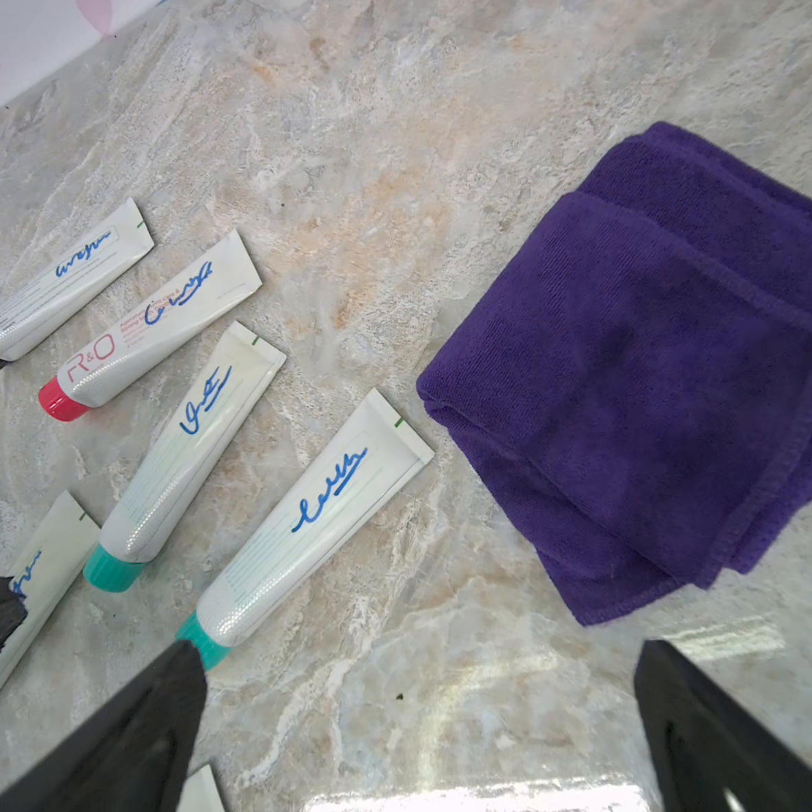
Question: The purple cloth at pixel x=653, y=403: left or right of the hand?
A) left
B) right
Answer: B

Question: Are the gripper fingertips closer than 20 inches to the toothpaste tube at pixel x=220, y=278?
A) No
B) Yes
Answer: B

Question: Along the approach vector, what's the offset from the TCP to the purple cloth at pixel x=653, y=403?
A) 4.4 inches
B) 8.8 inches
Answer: A

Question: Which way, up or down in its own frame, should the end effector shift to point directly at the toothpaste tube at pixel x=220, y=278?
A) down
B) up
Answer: B

